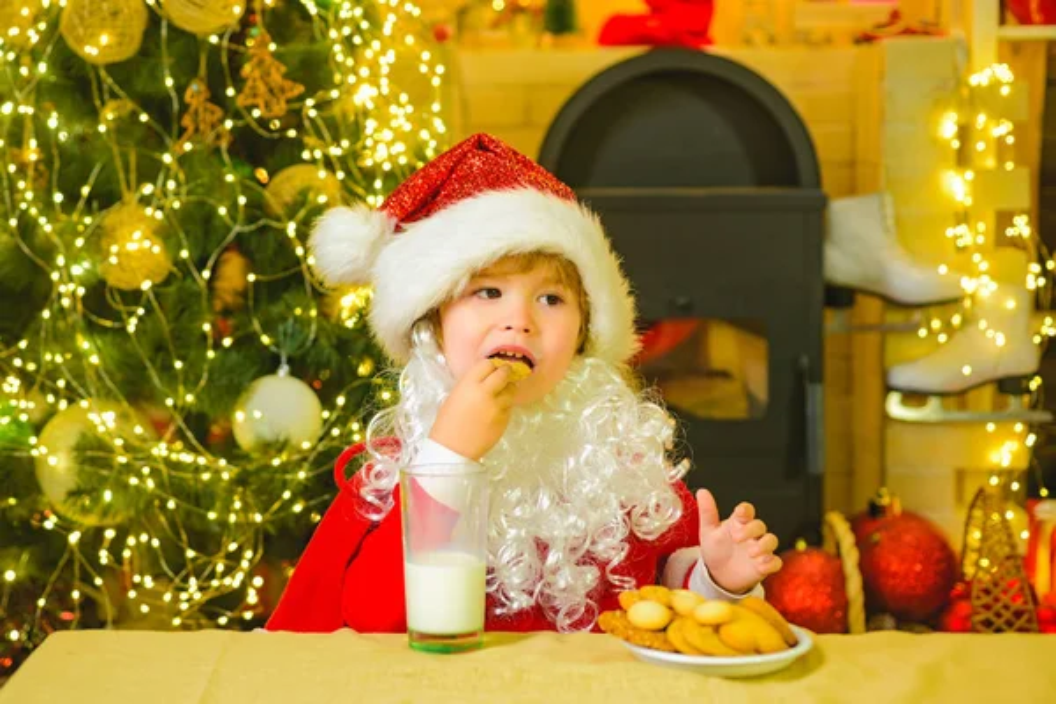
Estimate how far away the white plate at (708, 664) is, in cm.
102.1
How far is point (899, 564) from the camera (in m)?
2.838
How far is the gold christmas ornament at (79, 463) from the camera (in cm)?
260.9
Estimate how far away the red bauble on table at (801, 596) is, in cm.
272.9
